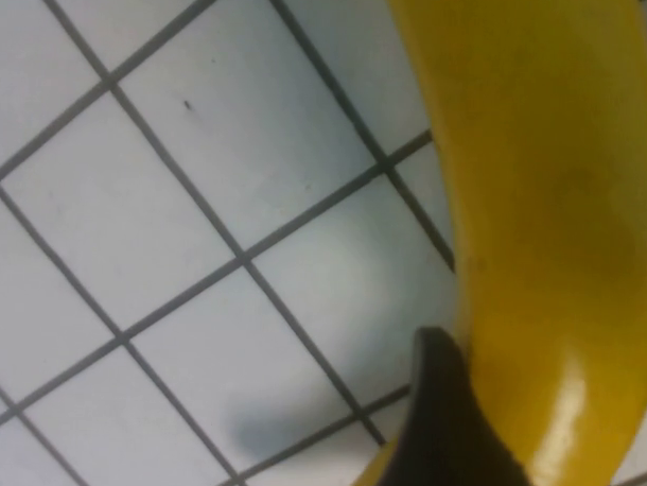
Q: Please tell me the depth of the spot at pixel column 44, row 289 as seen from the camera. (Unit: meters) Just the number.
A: 0.163
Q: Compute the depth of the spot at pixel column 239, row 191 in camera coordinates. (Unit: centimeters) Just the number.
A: 14.7
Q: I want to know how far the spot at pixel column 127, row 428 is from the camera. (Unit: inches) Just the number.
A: 6.8
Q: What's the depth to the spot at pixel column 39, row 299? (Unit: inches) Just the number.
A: 6.5
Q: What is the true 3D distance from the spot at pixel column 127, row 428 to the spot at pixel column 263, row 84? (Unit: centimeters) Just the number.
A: 9.8
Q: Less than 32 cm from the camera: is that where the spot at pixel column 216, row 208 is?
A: Yes
